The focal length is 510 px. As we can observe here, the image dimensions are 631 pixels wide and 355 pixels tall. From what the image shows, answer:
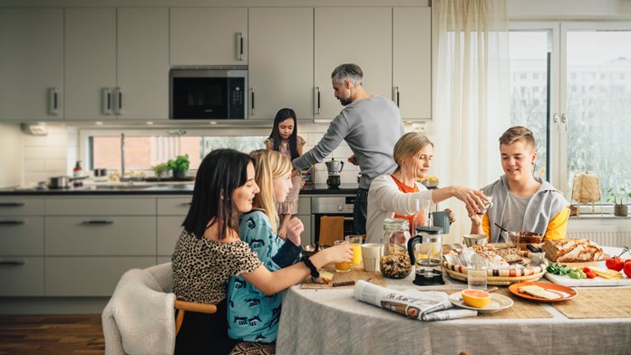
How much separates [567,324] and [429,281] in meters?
0.45

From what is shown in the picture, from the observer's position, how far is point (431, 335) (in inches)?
53.6

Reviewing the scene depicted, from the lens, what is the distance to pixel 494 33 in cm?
428

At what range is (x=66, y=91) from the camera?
165 inches

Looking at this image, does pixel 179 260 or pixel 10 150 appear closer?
pixel 179 260

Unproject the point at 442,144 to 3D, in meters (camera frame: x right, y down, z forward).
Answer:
(1.08, -0.28, 4.37)

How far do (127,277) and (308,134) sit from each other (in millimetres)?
2906

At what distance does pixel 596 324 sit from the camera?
53.2 inches

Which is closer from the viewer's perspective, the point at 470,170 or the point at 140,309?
the point at 140,309

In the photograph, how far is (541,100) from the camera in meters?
4.52

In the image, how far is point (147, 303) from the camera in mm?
1623

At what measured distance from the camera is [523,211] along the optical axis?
2383mm

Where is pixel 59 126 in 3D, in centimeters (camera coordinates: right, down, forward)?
(-225, -45, 452)

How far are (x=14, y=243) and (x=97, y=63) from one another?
1.54 m

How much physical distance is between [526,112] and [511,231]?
2.45m

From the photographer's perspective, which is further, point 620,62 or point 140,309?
point 620,62

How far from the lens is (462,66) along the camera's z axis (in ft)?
14.2

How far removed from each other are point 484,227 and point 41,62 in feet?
12.1

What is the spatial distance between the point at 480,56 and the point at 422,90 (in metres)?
0.59

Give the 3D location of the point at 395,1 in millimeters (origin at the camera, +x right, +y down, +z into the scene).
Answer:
(655, -1439, 4195)

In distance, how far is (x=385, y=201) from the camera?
2346 mm
